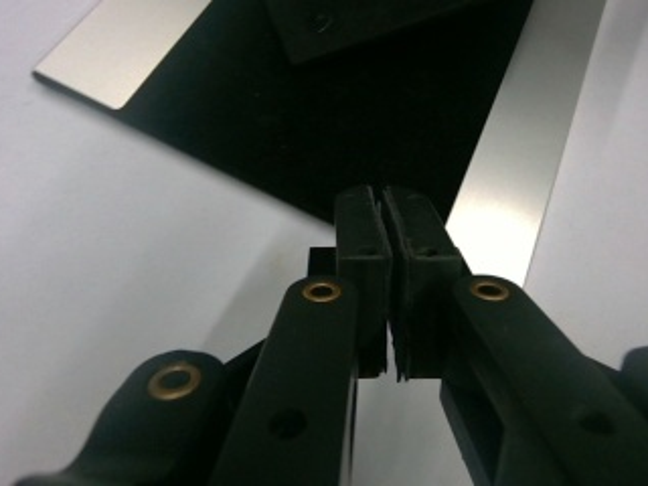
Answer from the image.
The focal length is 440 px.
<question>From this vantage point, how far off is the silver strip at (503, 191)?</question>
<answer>14.6 centimetres</answer>
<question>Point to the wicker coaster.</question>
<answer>can't see any wicker coaster</answer>
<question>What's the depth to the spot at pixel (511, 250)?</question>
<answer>13.8 centimetres</answer>
